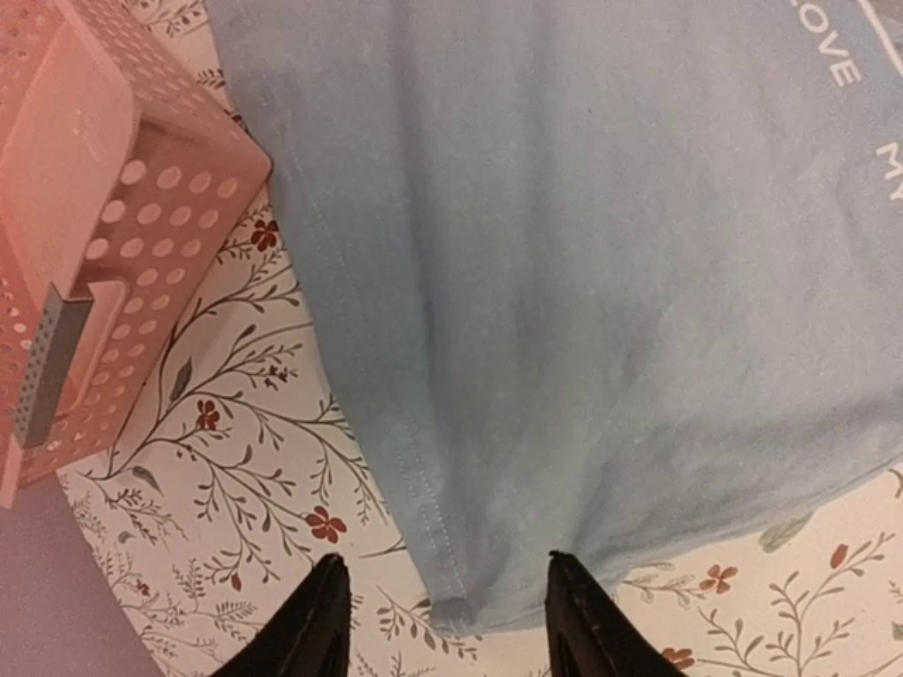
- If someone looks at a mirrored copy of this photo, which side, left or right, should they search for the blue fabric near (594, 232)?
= left
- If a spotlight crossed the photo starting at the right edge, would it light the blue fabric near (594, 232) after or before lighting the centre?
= before
